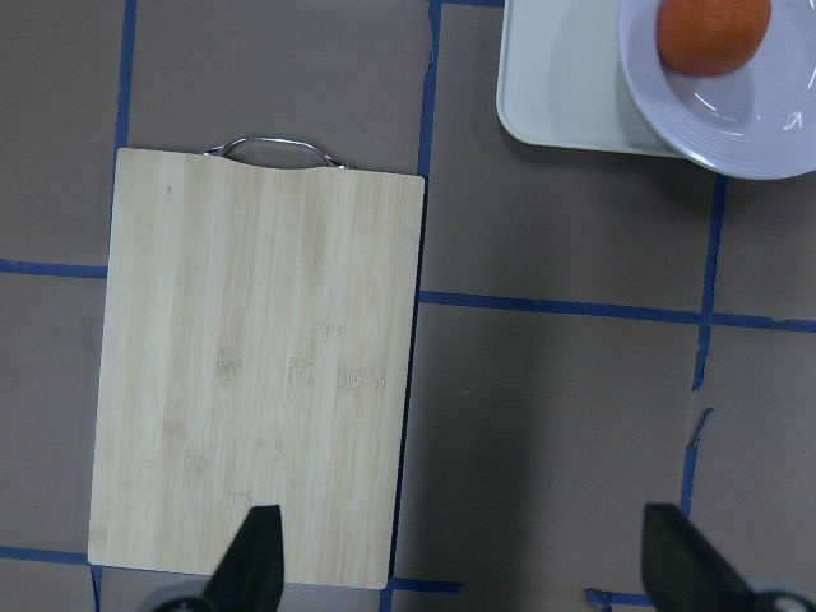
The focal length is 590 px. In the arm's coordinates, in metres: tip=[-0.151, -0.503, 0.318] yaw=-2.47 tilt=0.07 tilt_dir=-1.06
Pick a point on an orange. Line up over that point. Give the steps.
Orange: pixel (706, 37)
Where the gripper would land: (423, 362)
Offset right in the image: about 0.198 m
Offset up in the image: about 0.233 m
Image right, in the arm's axes = (cos(yaw), sin(yaw)) = (cos(-2.47), sin(-2.47)) = (-0.783, -0.622)
Image up, in the arm's axes = (-sin(yaw), cos(yaw)) = (0.622, -0.783)
Move = offset right * image right + offset up * image up = 0.198 * (-0.783, -0.622) + 0.233 * (0.622, -0.783) = (-0.010, -0.306) m
New position = tip + move = (-0.151, -0.503) + (-0.010, -0.306) = (-0.161, -0.809) m
Length of the move = sqrt((-0.010)^2 + (-0.306)^2) = 0.306 m
Lined up already (within 0.02 m)? 0.306 >= 0.02, so no
